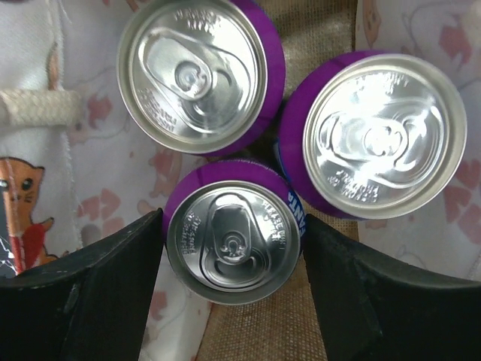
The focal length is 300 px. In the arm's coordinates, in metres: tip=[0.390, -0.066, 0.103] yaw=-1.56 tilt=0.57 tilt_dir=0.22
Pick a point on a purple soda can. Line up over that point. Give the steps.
Purple soda can: at (201, 63)
Going straight down, the gripper lands at: (231, 219)
Offset right in the image ≈ -0.005 m
Offset up in the image ≈ 0.072 m
Image right, in the arm's axes = (cos(yaw), sin(yaw)) = (cos(-1.56), sin(-1.56)) = (0.011, -1.000)
Image up, in the arm's axes = (-sin(yaw), cos(yaw)) = (1.000, 0.011)
Move = offset right * image right + offset up * image up = -0.005 * (0.011, -1.000) + 0.072 * (1.000, 0.011) = (0.072, 0.006) m
New position = tip + move = (0.390, -0.066) + (0.072, 0.006) = (0.462, -0.060) m
Length of the move = sqrt(0.072^2 + 0.006^2) = 0.072 m
Lined up before the move (within 0.02 m)? 0.072 >= 0.02, so no
